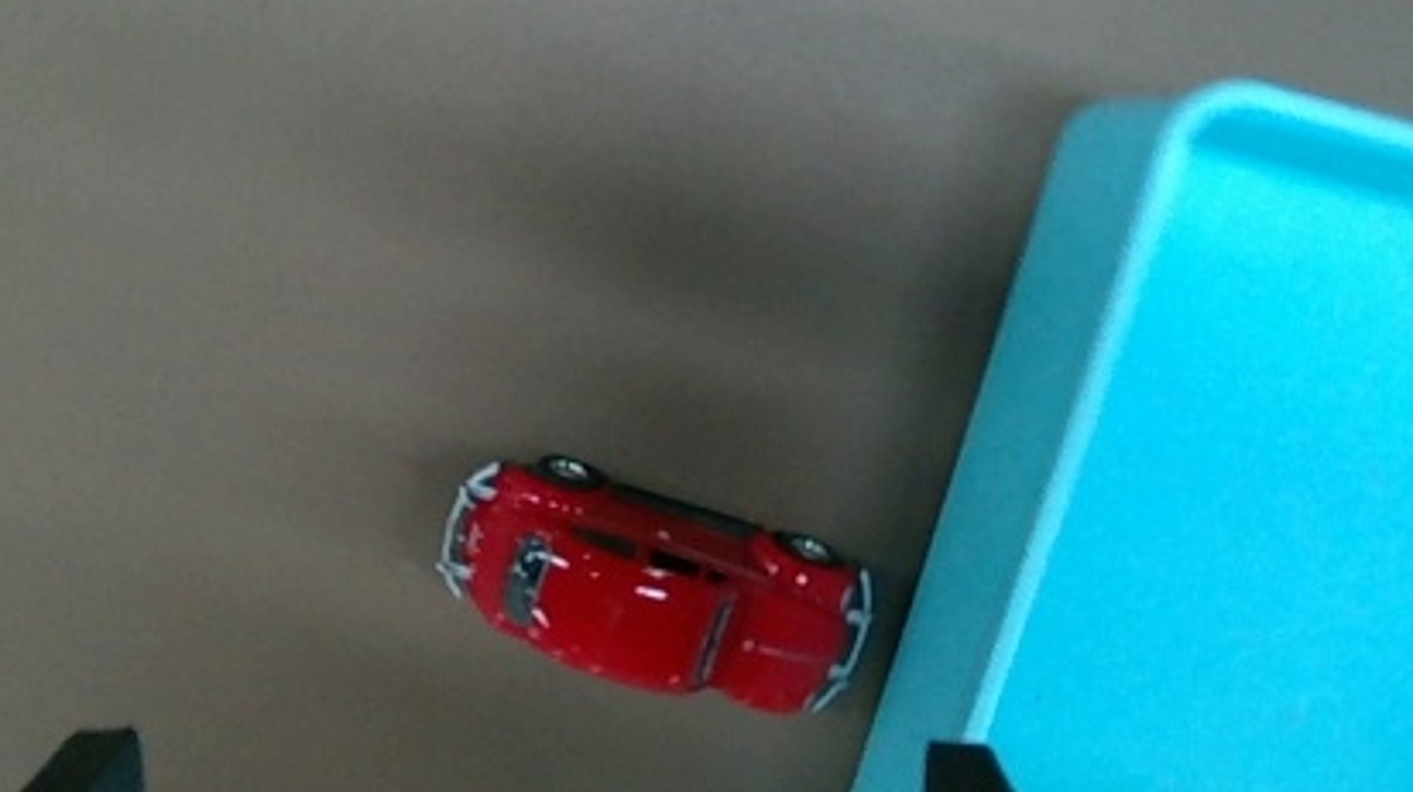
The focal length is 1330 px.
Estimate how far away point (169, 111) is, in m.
0.350
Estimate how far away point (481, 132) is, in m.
0.347
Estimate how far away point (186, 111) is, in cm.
35.0
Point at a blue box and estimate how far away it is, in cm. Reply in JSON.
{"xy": [1322, 594], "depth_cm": 36.3}
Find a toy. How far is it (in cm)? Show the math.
Pixel: (649, 591)
Edges: (451, 521), (854, 657)
Apparent size = √((854 − 451)² + (657 − 521)²) = 425 px
Physical size ≈ 11.3 cm
Distance from the camera = focal length × physical size ÷ apparent size = 1330 × 11.3 ÷ 425 = 35.4 cm
